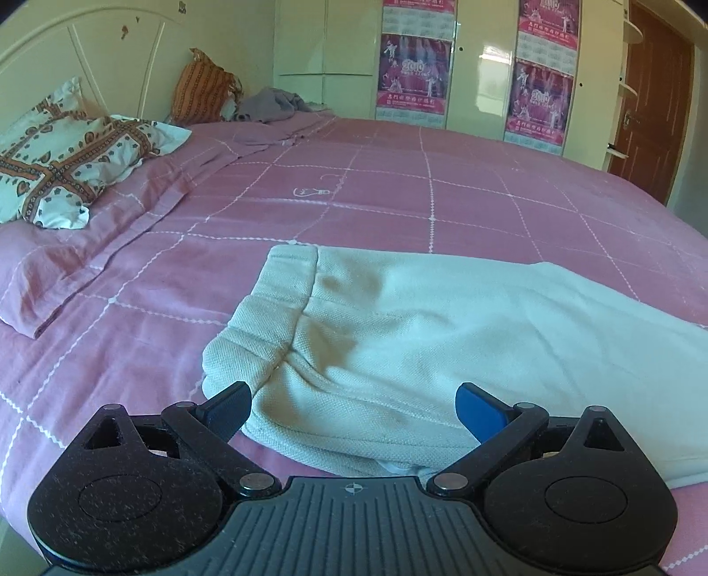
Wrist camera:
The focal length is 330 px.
Could you estimate how far the spot at (390, 56) is from the camera? Tell me briefly.

About 139.7 centimetres from the camera.

How far apart are the spot at (264, 407) and the spot at (390, 56) in real space, point to point? Tell me briefly.

About 187.7 centimetres.

i need the depth for the spot at (84, 391)
Tell me briefly.

Around 17.5 centimetres.

which one is more distant the spot at (160, 89) or the spot at (398, 90)
Tell me briefly.

The spot at (398, 90) is further away.

What's the camera depth reading for the spot at (264, 407)? Tell me briefly.

Roughly 15.1 centimetres from the viewpoint.

How much distance lies between the spot at (398, 90) and the spot at (160, 89), point to point? Tell me briefly.

Looks like 127.2 centimetres.

